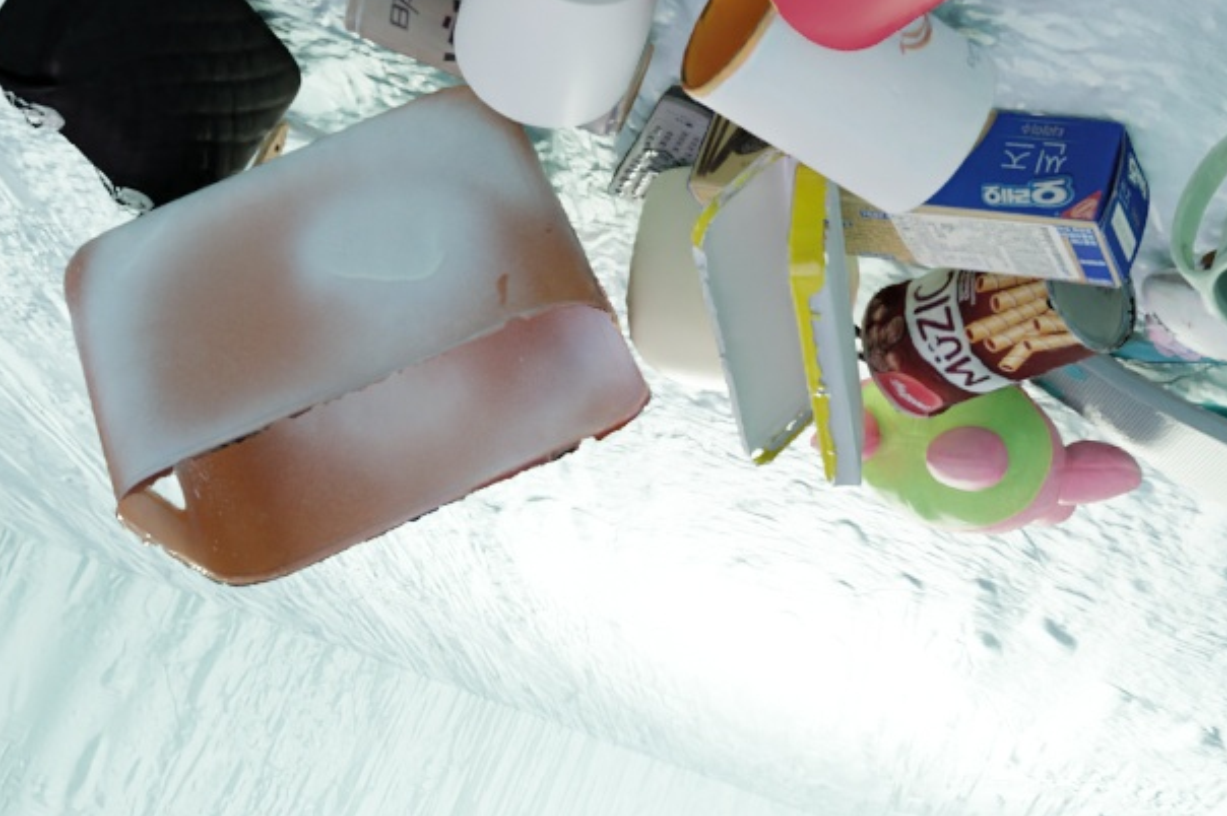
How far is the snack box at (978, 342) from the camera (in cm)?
91.3
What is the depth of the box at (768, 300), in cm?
88.0
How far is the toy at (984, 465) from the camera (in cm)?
106.4
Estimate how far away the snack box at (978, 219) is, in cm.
86.1
